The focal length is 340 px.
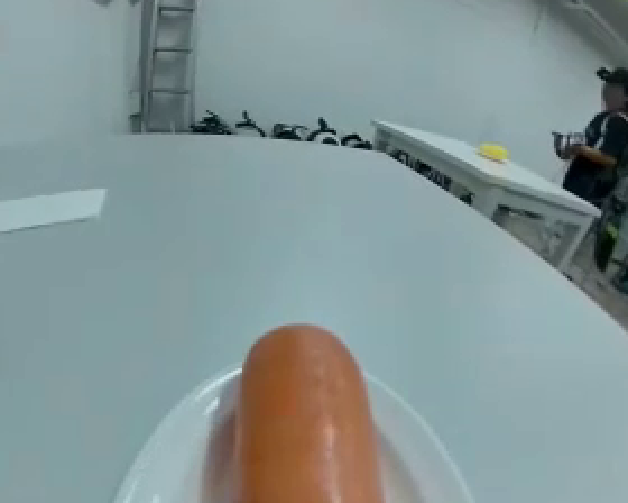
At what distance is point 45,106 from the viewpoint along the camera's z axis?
3.684 ft

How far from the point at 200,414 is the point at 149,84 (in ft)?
10.409

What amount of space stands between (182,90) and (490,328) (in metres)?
3.142

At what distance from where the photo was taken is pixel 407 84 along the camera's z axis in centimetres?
340.6

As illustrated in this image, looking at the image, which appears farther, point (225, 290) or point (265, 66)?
point (265, 66)

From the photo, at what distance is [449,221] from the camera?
427mm

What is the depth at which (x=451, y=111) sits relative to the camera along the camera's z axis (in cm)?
367.1

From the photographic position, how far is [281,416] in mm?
87

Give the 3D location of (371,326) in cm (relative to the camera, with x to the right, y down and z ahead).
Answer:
(3.5, 4.4, 19.9)

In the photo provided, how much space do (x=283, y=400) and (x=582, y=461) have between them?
174mm

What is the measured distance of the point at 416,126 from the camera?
363.6 cm

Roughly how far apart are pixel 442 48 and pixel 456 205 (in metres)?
3.681

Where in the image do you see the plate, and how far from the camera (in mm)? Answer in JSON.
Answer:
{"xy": [158, 470], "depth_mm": 86}

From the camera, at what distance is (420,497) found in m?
0.100

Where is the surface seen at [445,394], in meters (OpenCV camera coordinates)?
(0.070, 0.072, 0.160)

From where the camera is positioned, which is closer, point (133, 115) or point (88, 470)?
point (88, 470)

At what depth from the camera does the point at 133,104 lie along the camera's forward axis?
2.625 m

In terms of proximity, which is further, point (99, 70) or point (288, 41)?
point (288, 41)
